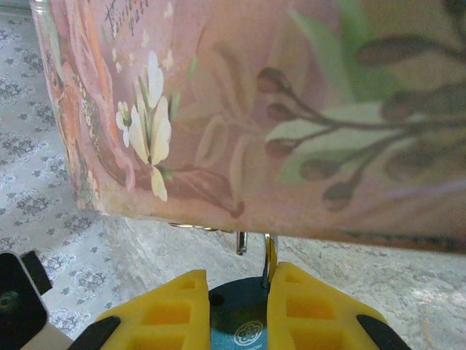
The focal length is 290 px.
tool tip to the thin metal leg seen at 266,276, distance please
1.4 centimeters.

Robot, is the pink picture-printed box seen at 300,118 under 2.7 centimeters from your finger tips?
No.

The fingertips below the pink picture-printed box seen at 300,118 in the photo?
Yes.

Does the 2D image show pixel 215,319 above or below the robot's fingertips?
Below.

